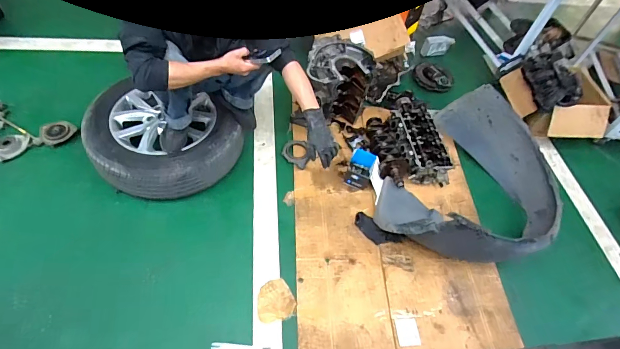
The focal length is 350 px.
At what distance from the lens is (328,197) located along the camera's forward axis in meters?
1.59

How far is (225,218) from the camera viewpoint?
1.48 metres

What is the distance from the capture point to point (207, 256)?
136.5cm

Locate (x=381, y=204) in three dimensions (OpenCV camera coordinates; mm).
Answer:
(323, 137, 1580)

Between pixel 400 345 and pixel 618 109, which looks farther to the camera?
pixel 618 109

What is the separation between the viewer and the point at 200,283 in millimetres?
1293

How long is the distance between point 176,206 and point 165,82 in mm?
603

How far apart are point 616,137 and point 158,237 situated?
258.8cm

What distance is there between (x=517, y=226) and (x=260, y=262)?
114.1 centimetres

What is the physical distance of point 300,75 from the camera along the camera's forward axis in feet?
3.77

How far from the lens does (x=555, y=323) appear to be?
58.28 inches

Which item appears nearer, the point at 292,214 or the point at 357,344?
the point at 357,344

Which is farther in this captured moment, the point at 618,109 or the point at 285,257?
the point at 618,109

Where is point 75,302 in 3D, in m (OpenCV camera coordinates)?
(-0.820, 0.448, 1.230)

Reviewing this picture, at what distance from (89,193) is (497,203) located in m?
1.84

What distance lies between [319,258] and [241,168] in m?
0.53

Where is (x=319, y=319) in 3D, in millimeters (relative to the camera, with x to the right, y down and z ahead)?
(36, 522, 1264)

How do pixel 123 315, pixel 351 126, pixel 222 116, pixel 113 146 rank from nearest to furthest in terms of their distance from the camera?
pixel 123 315, pixel 113 146, pixel 222 116, pixel 351 126

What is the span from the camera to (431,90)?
229.0 centimetres

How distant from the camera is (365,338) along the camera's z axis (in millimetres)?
1235

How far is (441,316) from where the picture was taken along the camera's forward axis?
1.31 meters

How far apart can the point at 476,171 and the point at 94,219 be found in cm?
177.5

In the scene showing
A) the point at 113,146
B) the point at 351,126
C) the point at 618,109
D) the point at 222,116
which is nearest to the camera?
the point at 113,146
